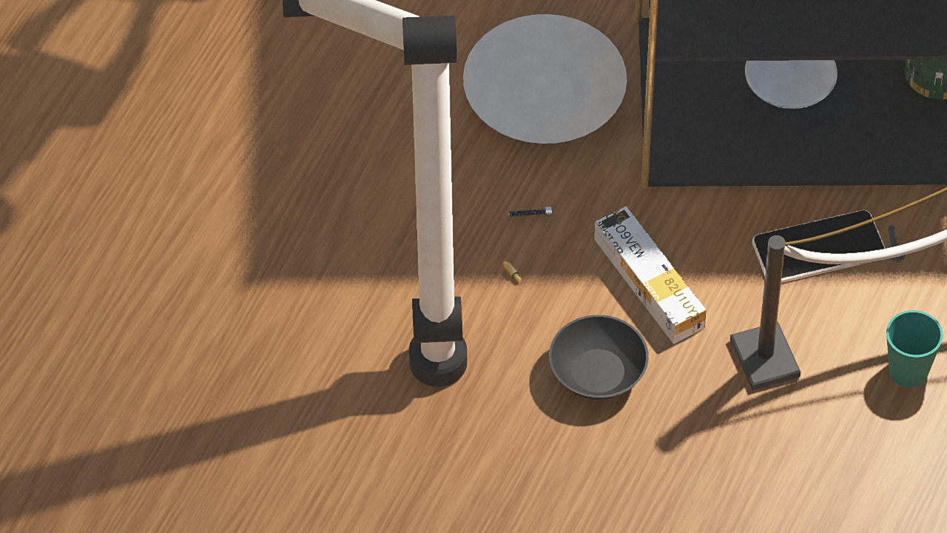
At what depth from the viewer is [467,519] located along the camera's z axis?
4.52m

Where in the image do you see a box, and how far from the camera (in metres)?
(649, 275), 4.666 metres

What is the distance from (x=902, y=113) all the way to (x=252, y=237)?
2.703 feet

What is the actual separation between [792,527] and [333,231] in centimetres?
68.7

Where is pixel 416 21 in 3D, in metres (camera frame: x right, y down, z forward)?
(-0.062, -0.265, 4.221)

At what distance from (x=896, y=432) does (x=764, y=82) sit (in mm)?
530

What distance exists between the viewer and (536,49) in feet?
16.10

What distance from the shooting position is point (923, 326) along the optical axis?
4599 millimetres

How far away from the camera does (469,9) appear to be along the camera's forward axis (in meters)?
4.95

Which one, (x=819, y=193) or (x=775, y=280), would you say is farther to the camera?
(x=819, y=193)

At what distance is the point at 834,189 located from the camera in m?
4.79

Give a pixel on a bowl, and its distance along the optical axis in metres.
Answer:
(792, 81), 4.870 metres

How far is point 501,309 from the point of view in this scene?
4686 mm

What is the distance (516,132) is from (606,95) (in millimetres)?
127

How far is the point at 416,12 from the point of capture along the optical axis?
495.0cm

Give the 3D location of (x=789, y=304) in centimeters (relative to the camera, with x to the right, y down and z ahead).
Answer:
(38.0, 4.6, 468.9)

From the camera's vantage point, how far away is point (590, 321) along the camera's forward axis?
4.64 meters
